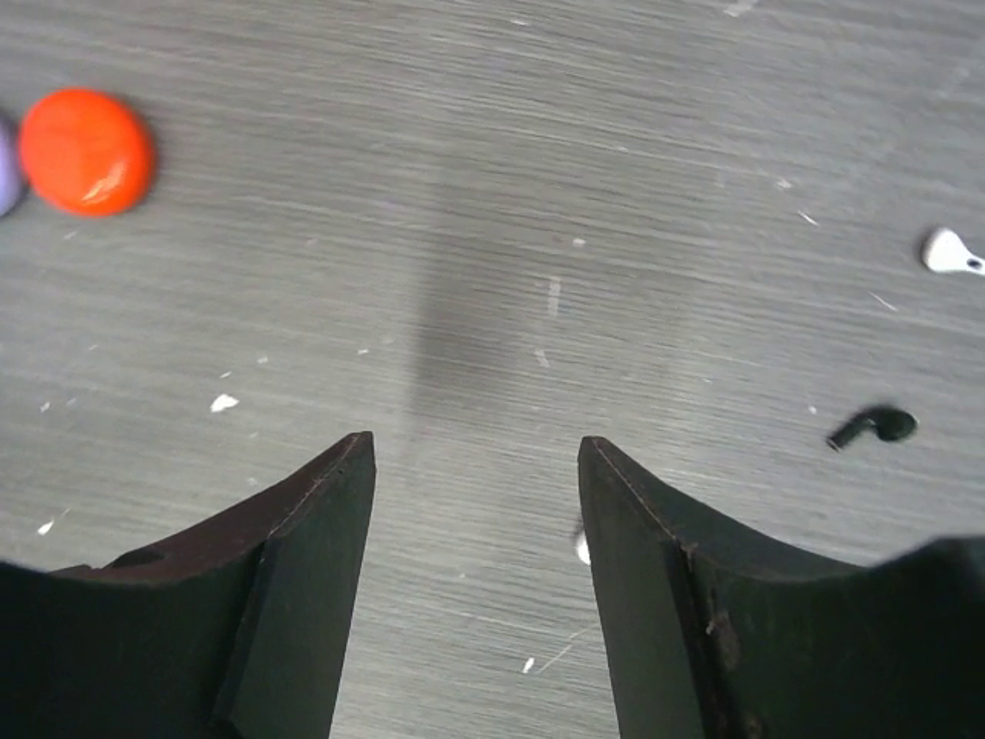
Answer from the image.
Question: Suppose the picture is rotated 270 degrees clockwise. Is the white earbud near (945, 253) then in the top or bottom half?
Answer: top

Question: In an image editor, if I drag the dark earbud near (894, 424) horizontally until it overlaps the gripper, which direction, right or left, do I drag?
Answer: left

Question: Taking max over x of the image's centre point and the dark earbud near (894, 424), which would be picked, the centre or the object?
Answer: the object

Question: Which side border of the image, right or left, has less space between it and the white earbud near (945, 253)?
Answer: right

